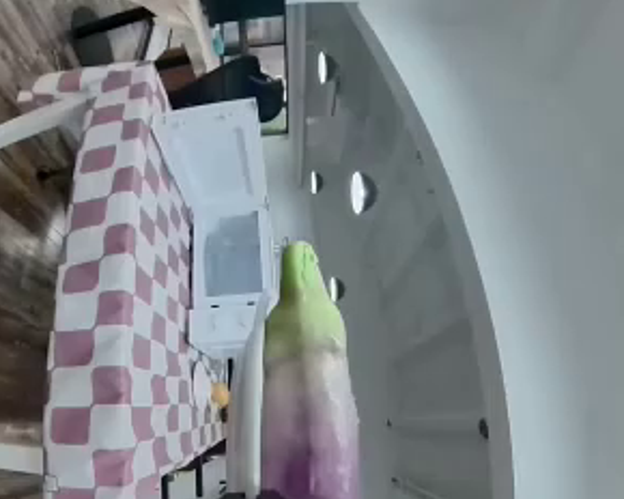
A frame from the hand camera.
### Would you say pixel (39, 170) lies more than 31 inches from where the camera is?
Yes.

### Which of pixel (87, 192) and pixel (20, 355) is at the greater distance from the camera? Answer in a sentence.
Checking pixel (87, 192) against pixel (20, 355), the farther from the camera turns out to be pixel (20, 355).

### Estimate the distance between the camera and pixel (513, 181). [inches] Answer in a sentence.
Relative to the camera, pixel (513, 181) sits at a depth of 87.8 inches.

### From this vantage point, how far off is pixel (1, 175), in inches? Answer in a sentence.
The picture puts pixel (1, 175) at a depth of 36.8 inches.

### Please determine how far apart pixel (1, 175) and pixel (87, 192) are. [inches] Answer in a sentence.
In the real scene, pixel (1, 175) and pixel (87, 192) are separated by 32.7 inches, point to point.

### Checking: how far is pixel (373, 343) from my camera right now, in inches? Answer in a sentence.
Along the camera's viewing axis, pixel (373, 343) is 239.5 inches out.

